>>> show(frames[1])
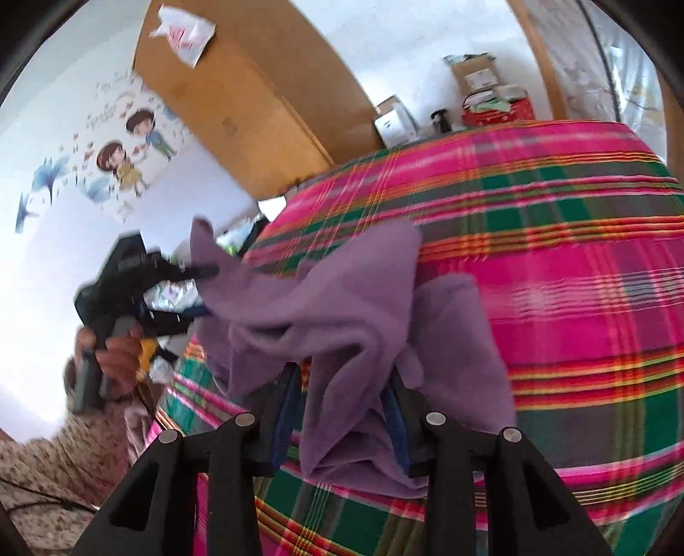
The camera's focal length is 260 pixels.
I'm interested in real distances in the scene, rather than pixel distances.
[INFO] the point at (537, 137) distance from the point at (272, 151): 1187 mm
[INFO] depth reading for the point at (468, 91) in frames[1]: 763 mm
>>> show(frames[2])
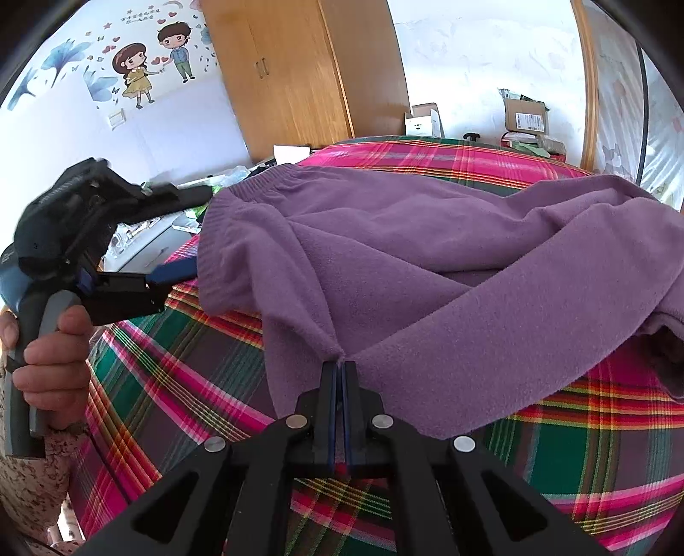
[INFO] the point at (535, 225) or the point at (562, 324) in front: the point at (562, 324)
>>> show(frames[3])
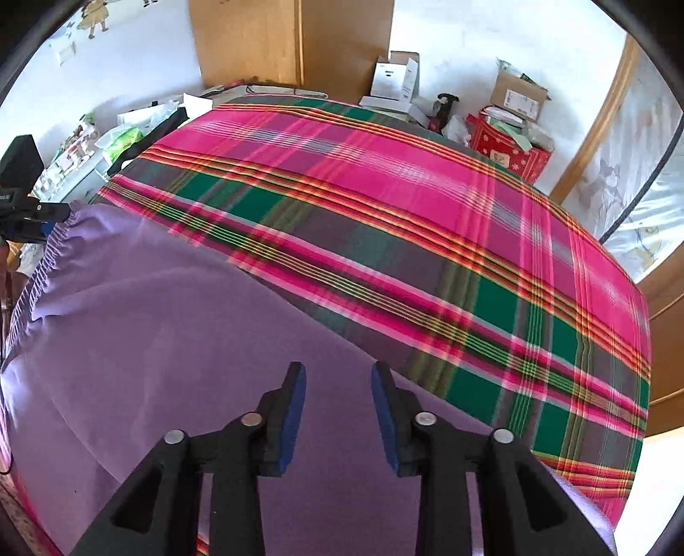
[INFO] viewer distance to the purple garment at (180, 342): 139 mm
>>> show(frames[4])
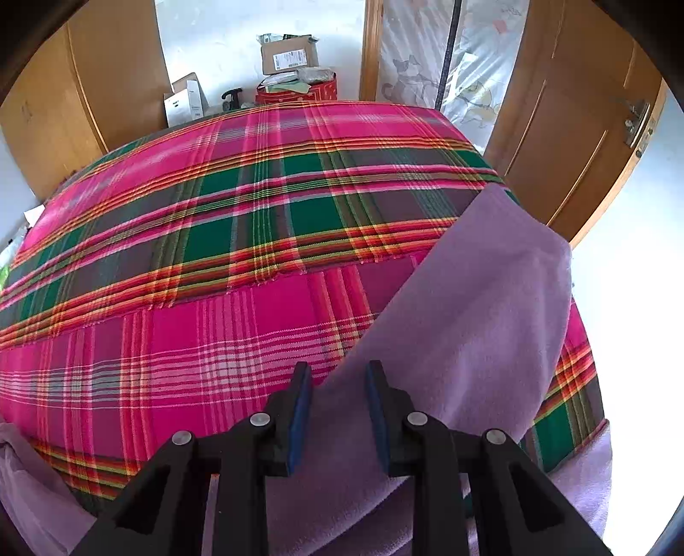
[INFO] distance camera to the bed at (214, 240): 171 mm
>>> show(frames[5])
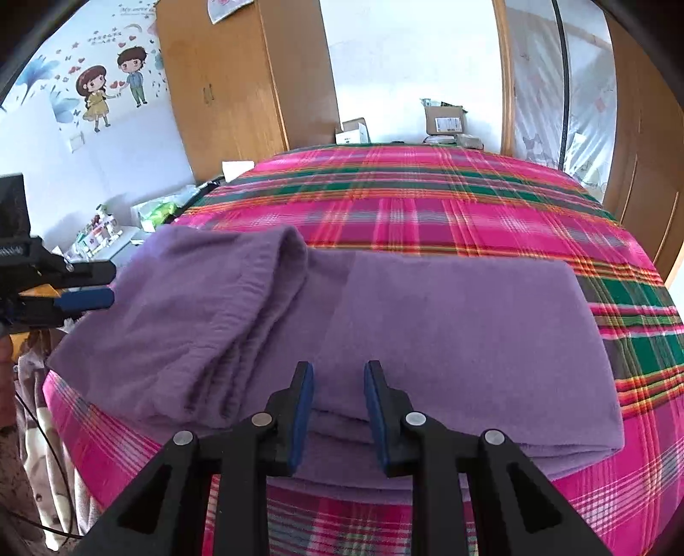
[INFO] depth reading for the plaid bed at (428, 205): 285 mm
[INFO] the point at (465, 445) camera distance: 66 mm
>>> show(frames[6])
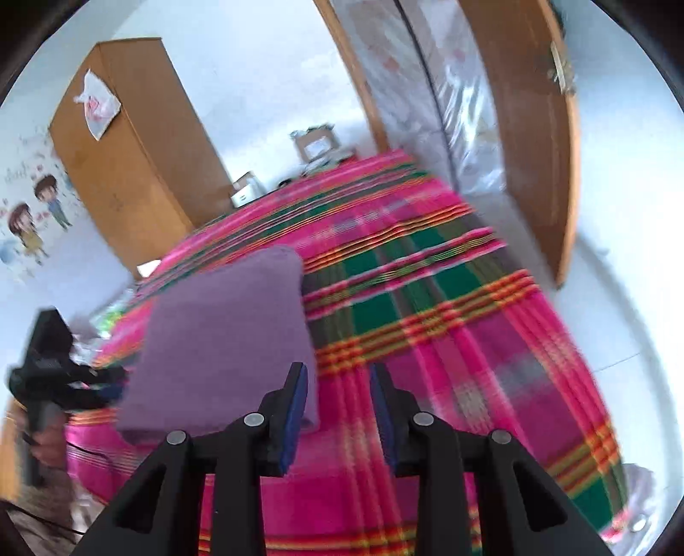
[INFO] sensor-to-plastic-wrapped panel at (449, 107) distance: 1250 mm
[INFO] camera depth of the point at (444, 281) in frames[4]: 149 mm
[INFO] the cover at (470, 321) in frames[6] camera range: 167 mm
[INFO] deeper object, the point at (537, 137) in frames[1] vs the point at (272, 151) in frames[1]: the point at (272, 151) in frames[1]
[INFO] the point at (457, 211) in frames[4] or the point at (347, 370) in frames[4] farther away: the point at (457, 211) in frames[4]
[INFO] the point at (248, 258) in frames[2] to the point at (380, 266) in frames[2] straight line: 74 mm
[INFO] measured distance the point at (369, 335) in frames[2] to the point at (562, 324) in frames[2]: 99 mm
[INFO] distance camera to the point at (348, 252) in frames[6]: 284 mm
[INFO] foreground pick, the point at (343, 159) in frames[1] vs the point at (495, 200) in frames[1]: the point at (495, 200) in frames[1]
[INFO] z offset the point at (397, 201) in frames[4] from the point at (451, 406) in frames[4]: 85 mm
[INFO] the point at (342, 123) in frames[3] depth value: 269 mm
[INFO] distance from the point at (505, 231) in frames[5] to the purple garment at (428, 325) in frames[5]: 179 mm
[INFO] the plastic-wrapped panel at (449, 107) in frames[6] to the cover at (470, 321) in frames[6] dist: 1777 mm
